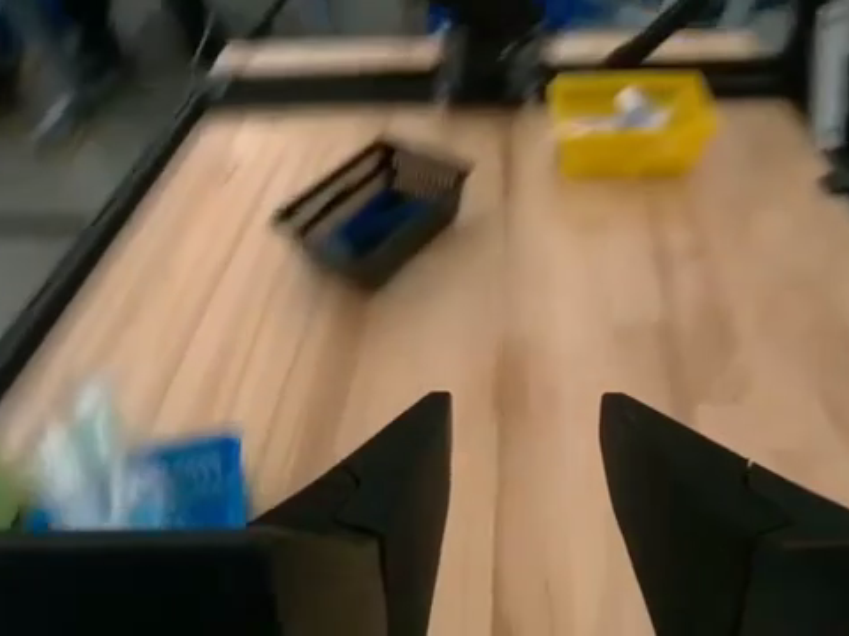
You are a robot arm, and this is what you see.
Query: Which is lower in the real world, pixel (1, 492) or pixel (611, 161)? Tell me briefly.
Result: Of pixel (1, 492) and pixel (611, 161), pixel (611, 161) is lower.
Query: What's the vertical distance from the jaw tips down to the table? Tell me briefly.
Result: The tool tip's height over the table is 25.9 cm.
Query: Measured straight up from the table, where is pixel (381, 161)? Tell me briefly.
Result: Measured up from the table, pixel (381, 161) is at 3.4 cm.
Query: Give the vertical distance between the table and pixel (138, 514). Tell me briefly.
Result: Measured up from the table, pixel (138, 514) is at 5.2 cm.
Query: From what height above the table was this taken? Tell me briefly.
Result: The lens's height over the table is 35.4 cm.
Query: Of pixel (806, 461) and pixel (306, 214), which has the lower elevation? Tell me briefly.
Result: The one that's lower is pixel (806, 461).
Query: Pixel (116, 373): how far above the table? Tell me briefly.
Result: Pixel (116, 373) is 0.0 cm above the table.
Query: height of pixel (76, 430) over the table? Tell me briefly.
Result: Pixel (76, 430) is 7.7 cm above the table.
